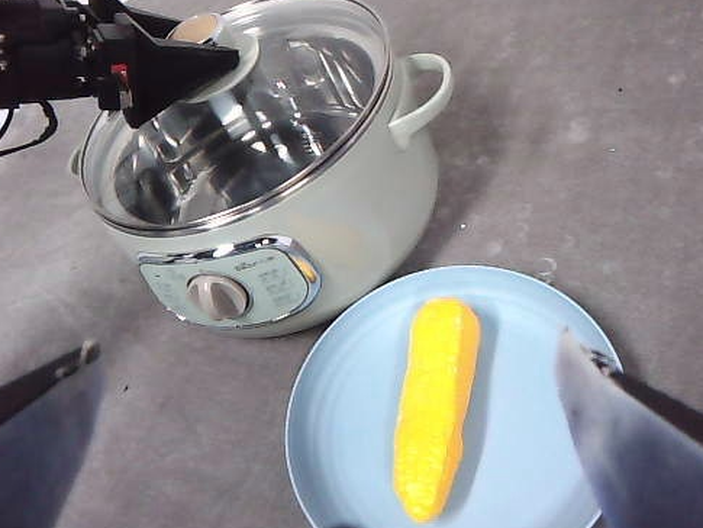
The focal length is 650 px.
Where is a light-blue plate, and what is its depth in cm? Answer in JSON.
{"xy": [519, 508], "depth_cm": 34.5}
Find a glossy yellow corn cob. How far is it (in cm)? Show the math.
Location: (445, 327)
Endpoints: (416, 519), (451, 299)
Size in pixels = sqrt((451 - 416)^2 + (519 - 299)^2) = 223 px
Real size ≈ 12.8 cm
Distance = focal length * real size / size in pixels = 650 * 12.8 / 223 = 37.3 cm
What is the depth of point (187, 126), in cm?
53.9
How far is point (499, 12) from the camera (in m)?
0.658
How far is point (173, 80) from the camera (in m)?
0.413
